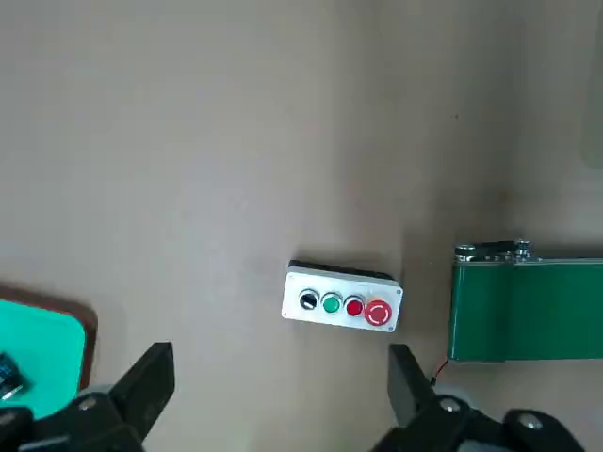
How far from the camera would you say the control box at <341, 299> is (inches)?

20.8

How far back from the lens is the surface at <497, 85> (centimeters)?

54.1

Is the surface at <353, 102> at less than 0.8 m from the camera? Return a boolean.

true

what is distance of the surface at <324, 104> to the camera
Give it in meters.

0.545

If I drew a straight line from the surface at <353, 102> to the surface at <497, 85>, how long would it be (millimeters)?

217

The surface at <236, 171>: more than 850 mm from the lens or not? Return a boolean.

false

